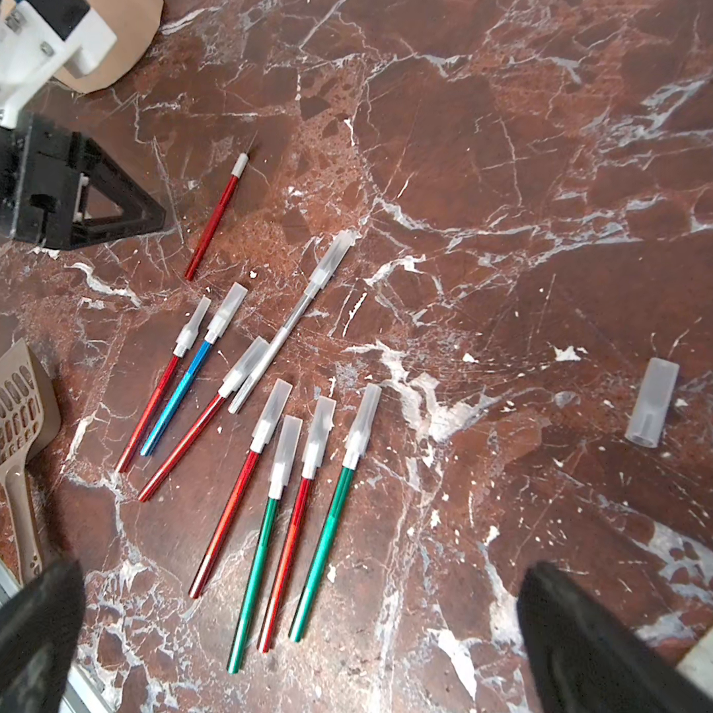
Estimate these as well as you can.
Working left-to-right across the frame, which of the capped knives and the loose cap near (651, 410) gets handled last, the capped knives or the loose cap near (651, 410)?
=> the loose cap
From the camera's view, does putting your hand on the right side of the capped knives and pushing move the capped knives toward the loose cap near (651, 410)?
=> no
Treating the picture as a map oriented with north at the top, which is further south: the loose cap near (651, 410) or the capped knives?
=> the capped knives
